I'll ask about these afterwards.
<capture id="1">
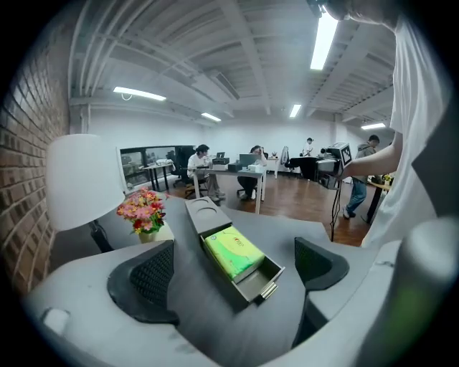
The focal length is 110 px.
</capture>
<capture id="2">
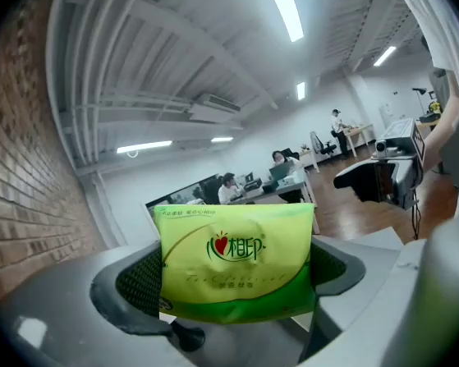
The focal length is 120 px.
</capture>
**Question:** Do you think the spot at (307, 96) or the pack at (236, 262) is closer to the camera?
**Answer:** pack at (236, 262)

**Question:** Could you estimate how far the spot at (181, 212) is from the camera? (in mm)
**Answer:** 96

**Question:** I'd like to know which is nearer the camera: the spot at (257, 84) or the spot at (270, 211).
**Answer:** spot at (270, 211)

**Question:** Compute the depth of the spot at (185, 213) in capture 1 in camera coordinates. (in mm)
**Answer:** 511

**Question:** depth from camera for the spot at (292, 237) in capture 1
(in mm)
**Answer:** 348

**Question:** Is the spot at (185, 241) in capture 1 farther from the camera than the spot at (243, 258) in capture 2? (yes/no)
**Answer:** Yes

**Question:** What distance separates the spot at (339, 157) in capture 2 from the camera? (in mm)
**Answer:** 3356

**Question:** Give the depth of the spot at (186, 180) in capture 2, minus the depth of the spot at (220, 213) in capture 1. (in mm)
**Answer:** 3954

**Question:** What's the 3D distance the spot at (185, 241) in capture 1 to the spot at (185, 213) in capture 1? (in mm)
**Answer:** 193

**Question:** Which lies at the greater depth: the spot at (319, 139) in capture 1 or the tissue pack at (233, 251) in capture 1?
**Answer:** spot at (319, 139) in capture 1

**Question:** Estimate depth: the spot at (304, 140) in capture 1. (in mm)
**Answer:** 3595

